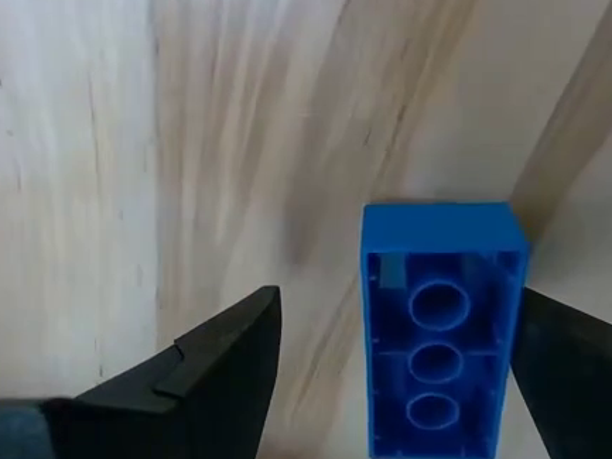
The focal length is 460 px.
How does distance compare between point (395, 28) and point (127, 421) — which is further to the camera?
point (395, 28)

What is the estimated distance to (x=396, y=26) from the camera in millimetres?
96

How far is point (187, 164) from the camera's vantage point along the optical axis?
0.120 meters

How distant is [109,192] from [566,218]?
122 mm

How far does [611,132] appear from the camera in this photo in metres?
0.102

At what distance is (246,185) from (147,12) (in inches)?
1.77

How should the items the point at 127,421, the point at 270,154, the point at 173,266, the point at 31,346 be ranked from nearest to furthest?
1. the point at 127,421
2. the point at 270,154
3. the point at 173,266
4. the point at 31,346

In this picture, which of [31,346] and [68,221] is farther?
[31,346]

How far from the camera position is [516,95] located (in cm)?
10.1

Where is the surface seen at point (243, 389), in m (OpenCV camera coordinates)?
(-0.011, 0.028, 0.081)

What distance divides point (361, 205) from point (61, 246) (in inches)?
3.48

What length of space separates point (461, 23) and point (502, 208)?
1.72 inches

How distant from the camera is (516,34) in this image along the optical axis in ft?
0.309

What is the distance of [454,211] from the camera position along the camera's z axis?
11.0 centimetres

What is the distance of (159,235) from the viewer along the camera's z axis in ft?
0.438

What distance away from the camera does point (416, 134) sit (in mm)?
109

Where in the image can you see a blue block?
(441, 329)

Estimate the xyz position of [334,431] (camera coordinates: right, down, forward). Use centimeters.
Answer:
(1.1, 7.7, 17.4)
